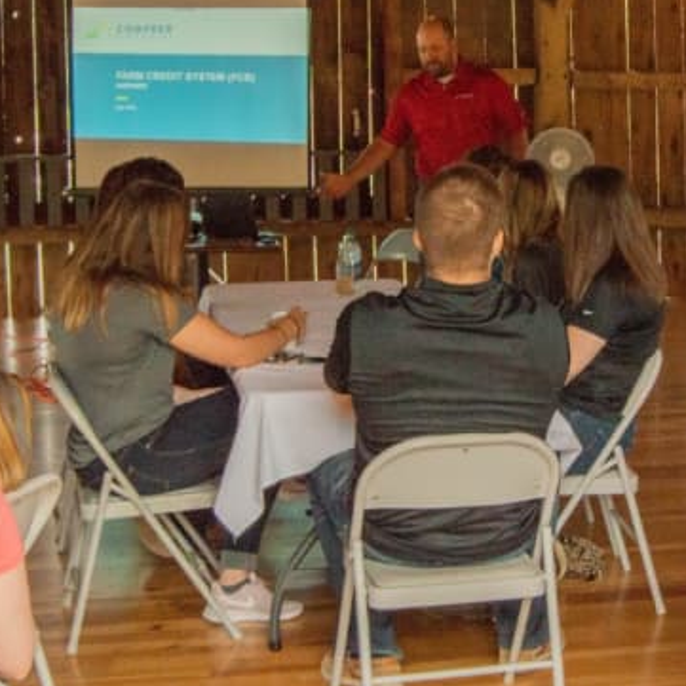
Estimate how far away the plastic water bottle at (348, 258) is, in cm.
618.0
